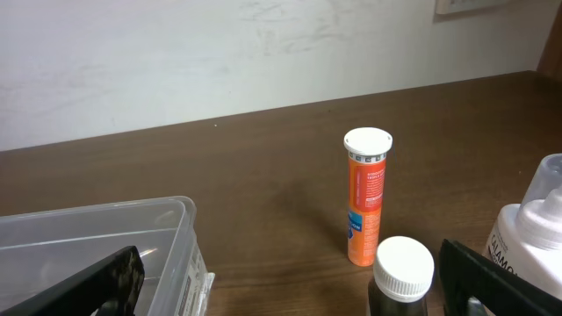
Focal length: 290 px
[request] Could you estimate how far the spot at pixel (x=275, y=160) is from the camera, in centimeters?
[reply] The depth is 45.1 cm.
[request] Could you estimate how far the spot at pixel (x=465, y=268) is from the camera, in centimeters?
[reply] The depth is 7.5 cm.
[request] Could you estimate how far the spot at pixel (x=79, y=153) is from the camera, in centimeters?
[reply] The depth is 57.2 cm.
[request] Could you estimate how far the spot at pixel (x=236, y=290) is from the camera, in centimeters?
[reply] The depth is 27.2 cm.
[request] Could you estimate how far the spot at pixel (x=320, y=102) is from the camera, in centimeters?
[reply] The depth is 61.6 cm.
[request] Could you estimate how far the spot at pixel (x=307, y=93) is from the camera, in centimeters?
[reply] The depth is 61.2 cm.
